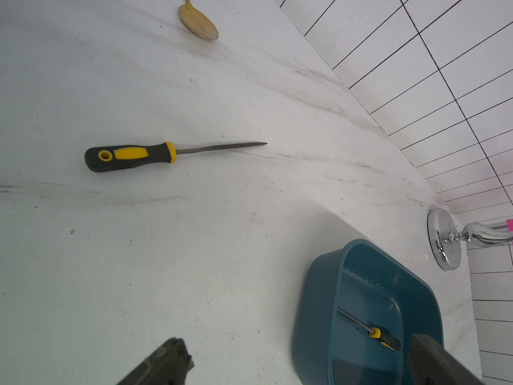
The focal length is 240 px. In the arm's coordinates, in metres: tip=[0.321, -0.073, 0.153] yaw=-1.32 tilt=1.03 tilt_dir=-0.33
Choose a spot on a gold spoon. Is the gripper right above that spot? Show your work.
Gold spoon: at (196, 21)
Spot straight below the gripper: (177, 322)
Offset right in the picture ≈ -0.027 m (measured parallel to the ground, though from here the point appears right of the landing spot)
Offset up in the picture ≈ 0.282 m
Picture right, in the arm's axes = (cos(yaw), sin(yaw)) = (cos(-1.32), sin(-1.32)) = (0.248, -0.969)
Picture up, in the arm's axes = (-sin(yaw), cos(yaw)) = (0.969, 0.248)
Move = offset right × picture right + offset up × picture up = -0.027 × (0.248, -0.969) + 0.282 × (0.969, 0.248) = (0.267, 0.096) m
Target = tip + move = (0.321, -0.073) + (0.267, 0.096) = (0.588, 0.023) m
Distance to move = √(0.267² + 0.096²) = 0.284 m
Lined up (within 0.02 m)? 0.284 ≥ 0.02, so no
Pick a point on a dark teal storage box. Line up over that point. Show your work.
Dark teal storage box: at (358, 374)
Spot straight below the gripper: (177, 322)
Offset right in the picture ≈ 0.236 m
Offset up in the picture ≈ -0.072 m
Picture right, in the arm's axes = (cos(yaw), sin(yaw)) = (cos(-1.32), sin(-1.32)) = (0.248, -0.969)
Picture up, in the arm's axes = (-sin(yaw), cos(yaw)) = (0.969, 0.248)
Move = offset right × picture right + offset up × picture up = 0.236 × (0.248, -0.969) + (-0.072) × (0.969, 0.248) = (-0.011, -0.247) m
Target = tip + move = (0.321, -0.073) + (-0.011, -0.247) = (0.310, -0.320) m
Distance to move = √((-0.011)² + (-0.247)²) = 0.247 m
Lined up already (within 0.02 m)? 0.247 ≥ 0.02, so no
